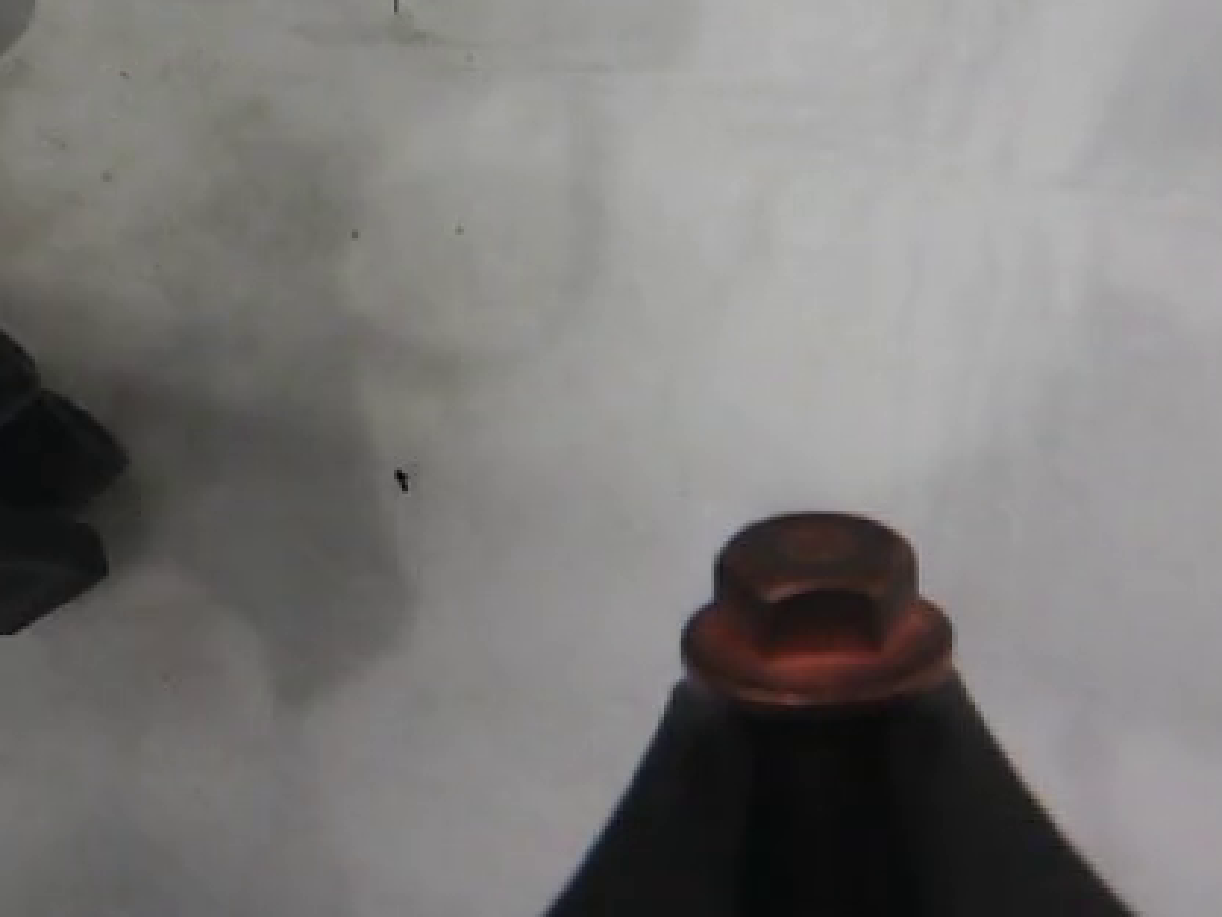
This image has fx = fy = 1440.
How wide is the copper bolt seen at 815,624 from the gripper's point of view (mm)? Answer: about 18 mm
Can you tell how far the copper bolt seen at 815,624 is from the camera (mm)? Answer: about 99 mm
